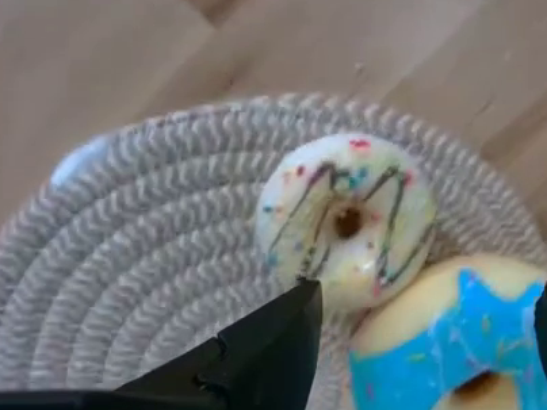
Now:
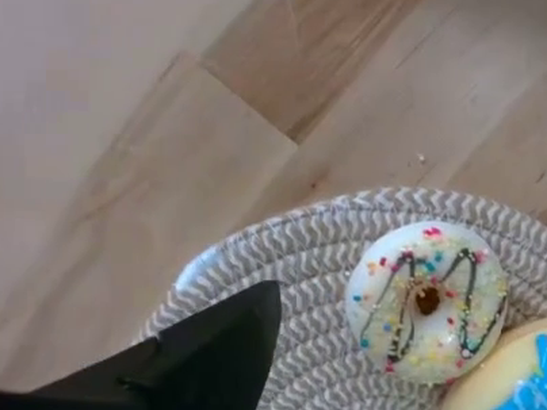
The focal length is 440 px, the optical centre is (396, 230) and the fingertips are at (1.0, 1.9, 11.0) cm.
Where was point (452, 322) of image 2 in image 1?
[372, 246]
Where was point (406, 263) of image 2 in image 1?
[327, 174]
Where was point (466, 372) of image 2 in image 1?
[382, 303]
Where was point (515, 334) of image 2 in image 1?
[437, 268]
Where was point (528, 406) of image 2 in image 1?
[442, 340]
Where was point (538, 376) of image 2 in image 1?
[456, 310]
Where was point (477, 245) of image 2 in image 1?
[408, 165]
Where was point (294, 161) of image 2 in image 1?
[209, 47]
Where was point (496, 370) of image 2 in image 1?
[414, 302]
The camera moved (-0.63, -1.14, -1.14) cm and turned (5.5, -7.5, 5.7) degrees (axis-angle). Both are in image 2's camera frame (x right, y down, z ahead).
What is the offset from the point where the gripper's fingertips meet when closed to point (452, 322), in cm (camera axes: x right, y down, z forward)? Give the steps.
Match in image 1: (372, 246)
Lens distortion: small
With the camera's turn undone = (372, 246) rotated by (-5.5, 7.5, -5.7) degrees = (434, 288)
Parallax in y = 288 - 322 = -34 px
Pixels from centre = 288 - 230 = 58 px
Depth = (focal length * move down - pixels from centre * move ahead) / parallax = (440 * (-1.14) - 58 * (-1.14)) / (-34) = (-501.6 - (-66.12)) / (-34) = -435.48 / (-34) = 12.8 cm
Right of the camera = (x - centre x) * depth / focal length = (452 - 396) * 12.8 / 440 = 1.6 cm
Down from the camera = (y - centre y) * depth / focal length = (322 - 230) * 12.8 / 440 = 2.7 cm
From the fingertips = (right, down, depth) - fingertips = (1.6, 2.7, 12.8) - (1.0, 1.9, 11.0) = (0.6, 0.8, 1.8) cm
Would closing now pinch that exact spot? maybe
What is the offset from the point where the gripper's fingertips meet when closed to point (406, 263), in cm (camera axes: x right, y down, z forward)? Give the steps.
Match in image 1: (327, 174)
Lens distortion: small
With the camera's turn undone = (327, 174) rotated by (-5.5, 7.5, -5.7) degrees = (382, 221)
Parallax in y = 221 - 263 = -42 px
Pixels from centre = 221 - 230 = -9 px
Depth = (focal length * move down - pixels from centre * move ahead) / parallax = (440 * (-1.14) - (-9) * (-1.14)) / (-42) = (-501.6 - 10.26) / (-42) = -511.86 / (-42) = 12.2 cm
Right of the camera = (x - centre x) * depth / focal length = (406 - 396) * 12.2 / 440 = 0.3 cm
Down from the camera = (y - centre y) * depth / focal length = (263 - 230) * 12.2 / 440 = 0.9 cm
From the fingertips = (right, down, depth) - fingertips = (0.3, 0.9, 12.2) - (1.0, 1.9, 11.0) = (-0.7, -1.0, 1.2) cm
Would closing now pinch that exact spot? no
